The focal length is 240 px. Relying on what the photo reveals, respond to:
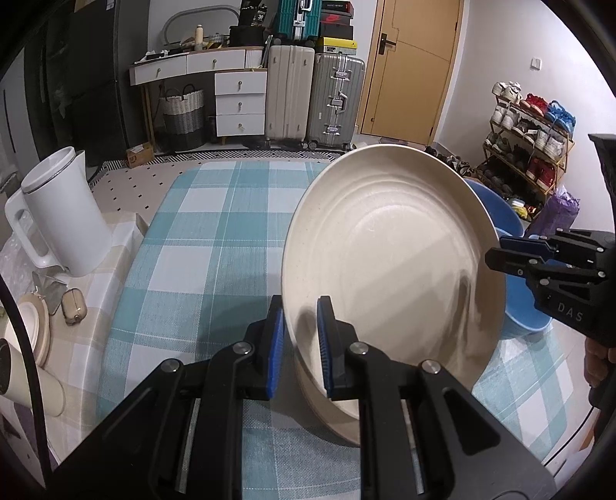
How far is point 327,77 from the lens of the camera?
154.4 centimetres

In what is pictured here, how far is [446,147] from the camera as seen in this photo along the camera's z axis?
251.3cm

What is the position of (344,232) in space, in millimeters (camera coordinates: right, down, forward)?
(29, -6, 159)

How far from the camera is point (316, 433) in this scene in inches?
7.13

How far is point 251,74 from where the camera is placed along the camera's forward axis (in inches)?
56.38

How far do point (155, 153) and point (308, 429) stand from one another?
92.98 inches

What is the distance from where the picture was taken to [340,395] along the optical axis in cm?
6.4

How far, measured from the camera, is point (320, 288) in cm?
14.4

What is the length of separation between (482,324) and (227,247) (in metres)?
0.347

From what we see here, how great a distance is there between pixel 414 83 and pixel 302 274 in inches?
118.25

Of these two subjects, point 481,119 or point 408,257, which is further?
point 481,119

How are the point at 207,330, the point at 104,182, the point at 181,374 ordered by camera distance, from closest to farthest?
the point at 181,374
the point at 207,330
the point at 104,182

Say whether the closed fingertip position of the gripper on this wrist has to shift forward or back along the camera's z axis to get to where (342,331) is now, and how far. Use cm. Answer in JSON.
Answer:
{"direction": "back", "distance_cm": 3.9}

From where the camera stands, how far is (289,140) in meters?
1.953

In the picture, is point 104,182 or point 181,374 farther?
point 104,182

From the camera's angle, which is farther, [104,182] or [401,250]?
[104,182]

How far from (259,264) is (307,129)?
187.0cm

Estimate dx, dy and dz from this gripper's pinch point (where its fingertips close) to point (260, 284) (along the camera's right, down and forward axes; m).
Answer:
(-0.056, 0.023, 0.184)

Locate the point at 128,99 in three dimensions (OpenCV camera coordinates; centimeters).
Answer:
(-147.6, -121.5, 132.2)

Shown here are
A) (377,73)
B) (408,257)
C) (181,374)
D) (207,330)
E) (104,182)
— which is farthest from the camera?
(377,73)

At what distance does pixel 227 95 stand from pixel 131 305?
6.002 ft

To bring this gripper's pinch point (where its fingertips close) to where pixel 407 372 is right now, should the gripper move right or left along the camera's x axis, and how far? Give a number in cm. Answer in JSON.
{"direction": "right", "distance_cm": 3.6}

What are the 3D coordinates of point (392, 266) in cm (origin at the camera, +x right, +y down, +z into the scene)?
(6.5, 1.7, 15.9)

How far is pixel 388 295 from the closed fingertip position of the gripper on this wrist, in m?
0.064

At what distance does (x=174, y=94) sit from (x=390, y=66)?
225.4 cm

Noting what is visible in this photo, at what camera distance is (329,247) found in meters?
0.154

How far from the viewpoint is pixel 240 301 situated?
0.291 m
